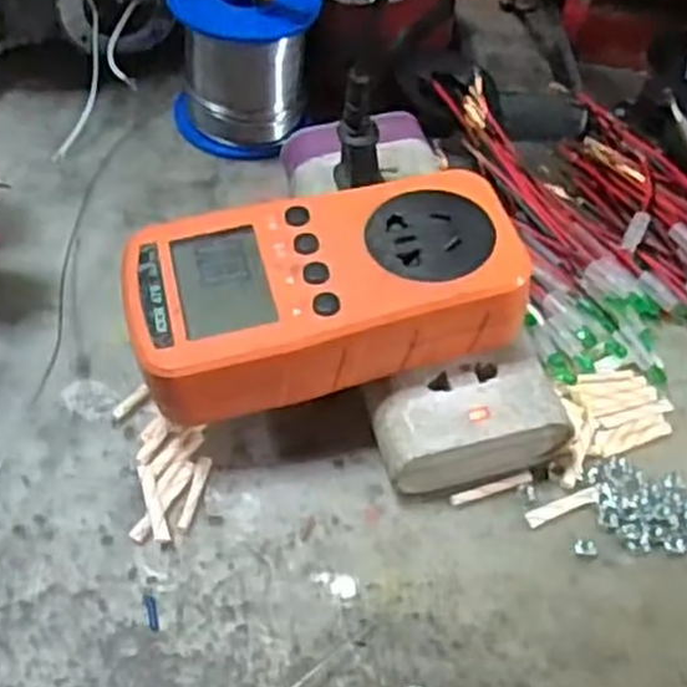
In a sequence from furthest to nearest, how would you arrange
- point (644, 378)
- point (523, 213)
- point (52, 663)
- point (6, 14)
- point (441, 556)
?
point (6, 14), point (523, 213), point (644, 378), point (441, 556), point (52, 663)

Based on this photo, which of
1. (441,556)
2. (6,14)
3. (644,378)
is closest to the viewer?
(441,556)

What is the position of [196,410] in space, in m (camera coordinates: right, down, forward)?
(-0.045, 0.021, 0.264)

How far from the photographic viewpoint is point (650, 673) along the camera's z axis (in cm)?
26.1

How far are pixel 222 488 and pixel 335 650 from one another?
6.6 cm

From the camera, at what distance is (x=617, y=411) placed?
0.322 metres

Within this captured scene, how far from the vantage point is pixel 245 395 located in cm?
26.8

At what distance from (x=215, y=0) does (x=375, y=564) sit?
9.71 inches

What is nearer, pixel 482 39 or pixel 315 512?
pixel 315 512

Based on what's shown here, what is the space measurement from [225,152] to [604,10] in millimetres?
216

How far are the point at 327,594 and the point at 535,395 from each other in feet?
0.309

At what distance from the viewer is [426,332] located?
0.905 ft

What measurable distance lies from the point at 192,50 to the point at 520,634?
0.911ft

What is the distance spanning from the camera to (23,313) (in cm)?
33.3

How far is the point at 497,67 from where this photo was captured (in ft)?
1.478

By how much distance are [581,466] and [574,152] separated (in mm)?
177

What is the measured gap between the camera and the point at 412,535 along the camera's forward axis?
0.284m

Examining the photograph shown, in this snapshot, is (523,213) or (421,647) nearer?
(421,647)

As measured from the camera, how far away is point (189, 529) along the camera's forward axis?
0.278 metres

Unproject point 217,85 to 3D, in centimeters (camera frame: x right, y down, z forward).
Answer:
(-5.7, -11.7, 39.4)

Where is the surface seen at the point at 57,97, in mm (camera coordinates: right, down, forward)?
(-140, -120, 422)

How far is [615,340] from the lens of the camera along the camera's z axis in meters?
0.337

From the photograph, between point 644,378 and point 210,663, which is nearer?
point 210,663
